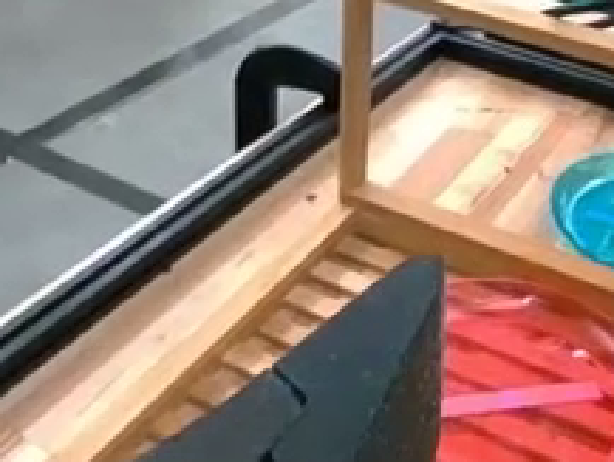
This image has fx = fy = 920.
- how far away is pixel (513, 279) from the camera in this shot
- 54.2 centimetres
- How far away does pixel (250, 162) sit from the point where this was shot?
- 63.0 centimetres
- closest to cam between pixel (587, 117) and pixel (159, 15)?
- pixel (587, 117)
